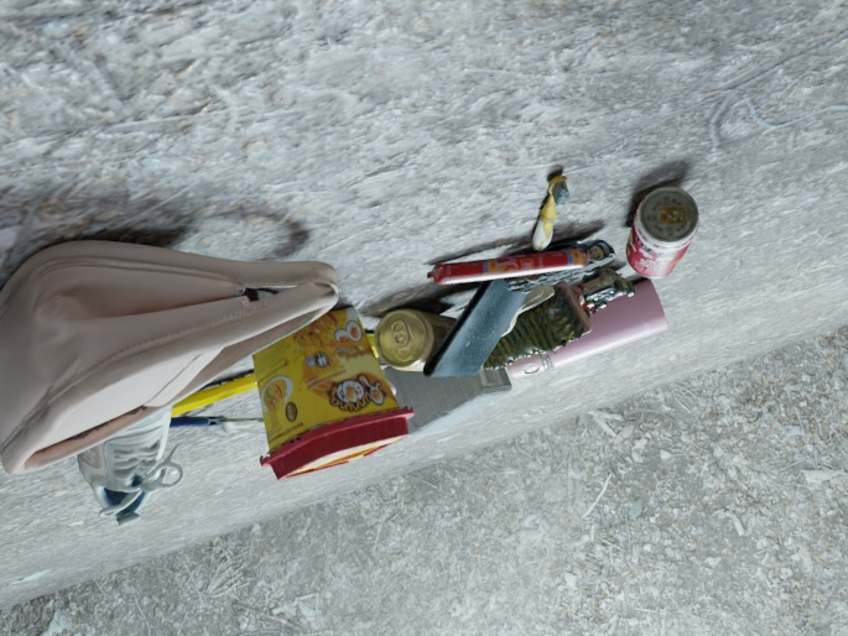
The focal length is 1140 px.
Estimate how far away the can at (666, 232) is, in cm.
99.8
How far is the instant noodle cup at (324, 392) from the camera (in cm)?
98.8
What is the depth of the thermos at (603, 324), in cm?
134.6
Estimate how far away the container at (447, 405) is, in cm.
132.6
